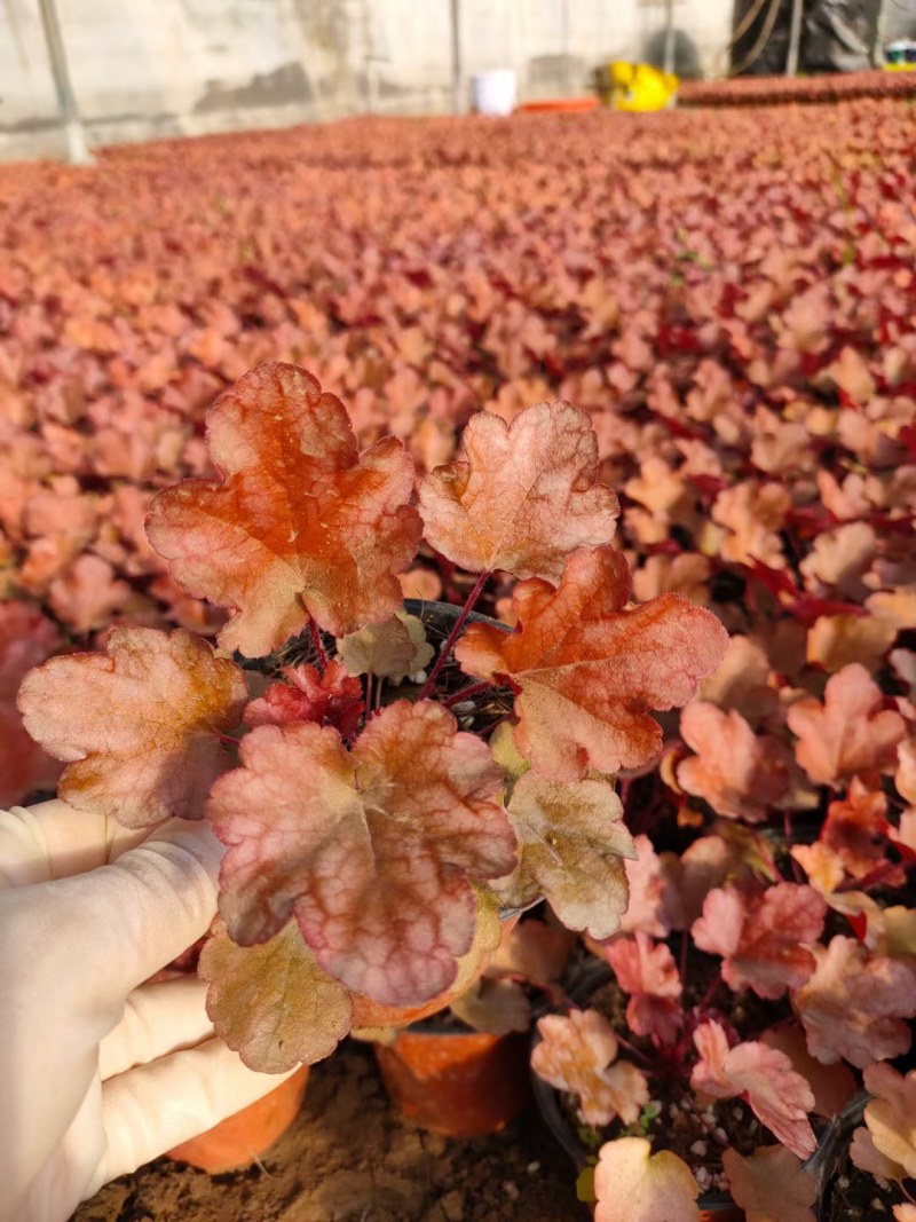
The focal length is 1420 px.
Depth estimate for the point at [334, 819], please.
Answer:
approx. 38.0 centimetres
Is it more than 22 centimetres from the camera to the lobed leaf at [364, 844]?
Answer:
yep
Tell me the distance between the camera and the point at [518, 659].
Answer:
approx. 41.4 centimetres
